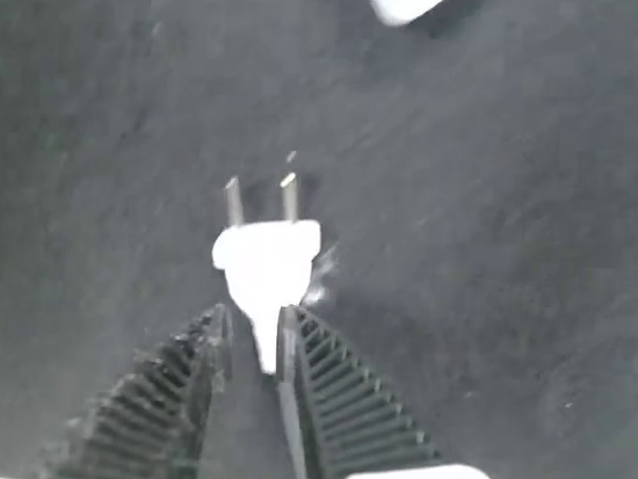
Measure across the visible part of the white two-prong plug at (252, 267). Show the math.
True size ≈ 2.6 cm
Edges: (212, 259), (310, 280)
Size in pixels = sqrt((310 - 212)^2 + (280 - 259)^2) = 100 px
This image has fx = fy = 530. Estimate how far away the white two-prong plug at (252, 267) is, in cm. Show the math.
Depth = focal length * true size / size in pixels = 530 * 2.6 / 100 = 13.8 cm
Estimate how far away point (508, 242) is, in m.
0.138
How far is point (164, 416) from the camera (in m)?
0.092
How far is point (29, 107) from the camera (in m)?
0.120
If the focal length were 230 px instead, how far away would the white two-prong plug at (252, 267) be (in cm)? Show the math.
Depth = focal length * true size / size in pixels = 230 * 2.6 / 100 = 6.0 cm
